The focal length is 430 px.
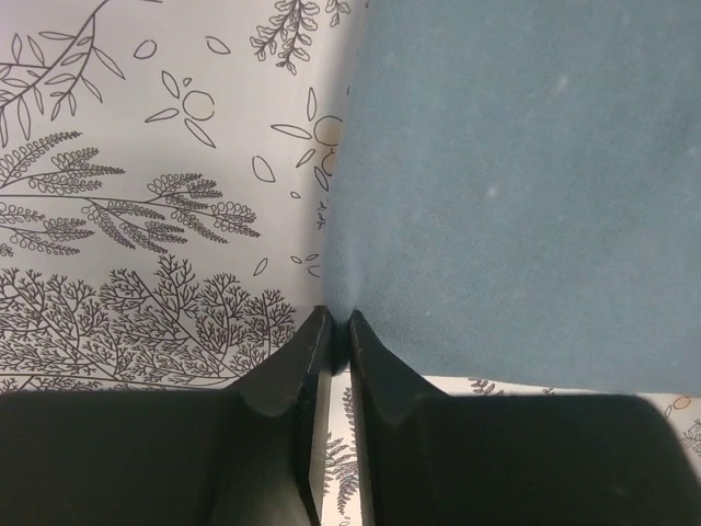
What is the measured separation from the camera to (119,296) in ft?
0.45

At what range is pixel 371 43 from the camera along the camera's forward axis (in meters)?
0.11

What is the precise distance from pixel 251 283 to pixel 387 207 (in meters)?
0.05

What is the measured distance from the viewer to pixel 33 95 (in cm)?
10.9

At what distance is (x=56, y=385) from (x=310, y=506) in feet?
0.36

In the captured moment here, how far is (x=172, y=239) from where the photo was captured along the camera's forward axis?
0.13m

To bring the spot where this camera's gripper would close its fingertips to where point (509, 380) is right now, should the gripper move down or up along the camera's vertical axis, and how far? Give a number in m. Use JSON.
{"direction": "down", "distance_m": 0.026}

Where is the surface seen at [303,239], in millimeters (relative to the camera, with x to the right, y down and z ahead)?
(-12, -9, 137)

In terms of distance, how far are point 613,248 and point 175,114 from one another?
5.64 inches

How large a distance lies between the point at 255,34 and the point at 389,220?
0.207 ft

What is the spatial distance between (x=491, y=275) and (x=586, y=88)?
61 mm

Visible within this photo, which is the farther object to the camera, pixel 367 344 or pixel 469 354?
pixel 469 354

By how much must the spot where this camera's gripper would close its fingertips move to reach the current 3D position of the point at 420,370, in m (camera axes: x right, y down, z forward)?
(0.030, 0.020, 0.009)

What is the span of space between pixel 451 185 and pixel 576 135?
39mm

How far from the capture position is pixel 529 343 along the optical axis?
15.5 centimetres

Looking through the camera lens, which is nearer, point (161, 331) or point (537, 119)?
point (537, 119)

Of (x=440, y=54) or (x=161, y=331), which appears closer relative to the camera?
(x=440, y=54)

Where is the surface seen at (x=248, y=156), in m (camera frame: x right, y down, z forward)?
(-0.027, -0.032, 0.124)

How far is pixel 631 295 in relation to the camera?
15.1 cm

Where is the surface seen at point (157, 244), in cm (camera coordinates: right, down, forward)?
(-5.7, -0.7, 13.1)

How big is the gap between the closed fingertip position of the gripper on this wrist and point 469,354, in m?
0.05

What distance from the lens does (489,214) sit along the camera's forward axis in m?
0.13

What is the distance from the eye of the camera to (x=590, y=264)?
14.4 centimetres

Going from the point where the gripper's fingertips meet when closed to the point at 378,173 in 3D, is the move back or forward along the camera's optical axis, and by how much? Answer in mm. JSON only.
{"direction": "back", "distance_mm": 22}

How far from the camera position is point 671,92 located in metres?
0.12
